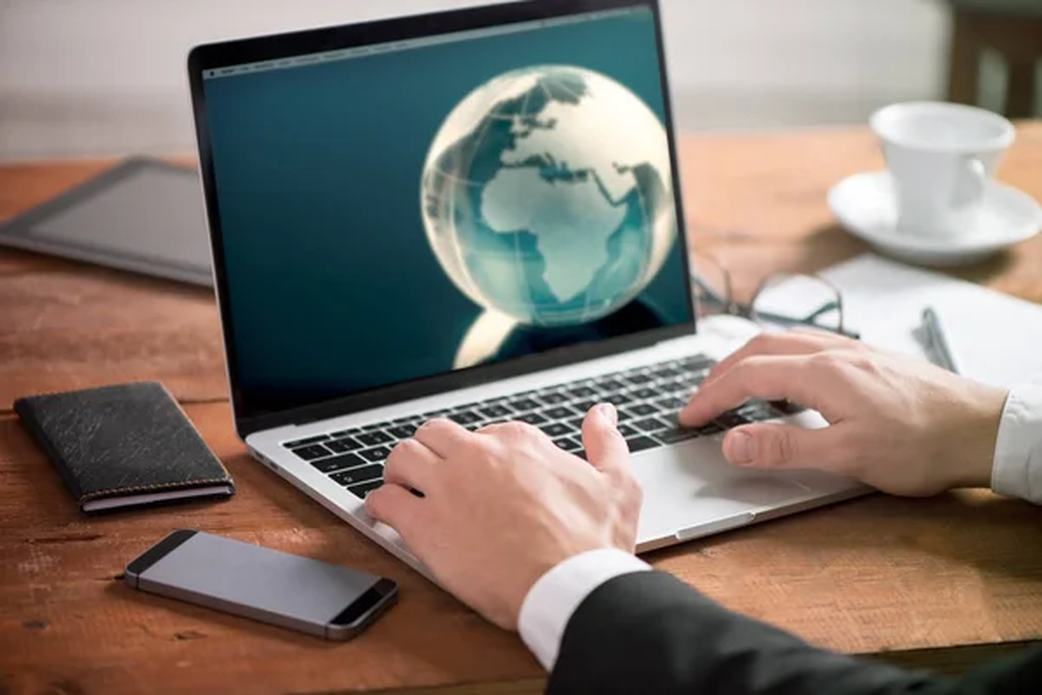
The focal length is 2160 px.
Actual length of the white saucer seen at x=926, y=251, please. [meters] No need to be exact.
I'd put the white saucer seen at x=926, y=251 at 0.13 m.

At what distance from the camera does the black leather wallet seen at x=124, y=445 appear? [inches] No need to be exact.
Close to 42 in.

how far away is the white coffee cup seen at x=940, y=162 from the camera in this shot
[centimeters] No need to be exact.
Maybe 131 cm.

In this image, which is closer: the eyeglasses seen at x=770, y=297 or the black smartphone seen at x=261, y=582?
That would be the black smartphone.

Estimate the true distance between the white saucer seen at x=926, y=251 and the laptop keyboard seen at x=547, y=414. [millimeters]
roughly 320 mm

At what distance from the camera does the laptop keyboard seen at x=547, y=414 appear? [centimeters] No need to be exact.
That's 111 cm.

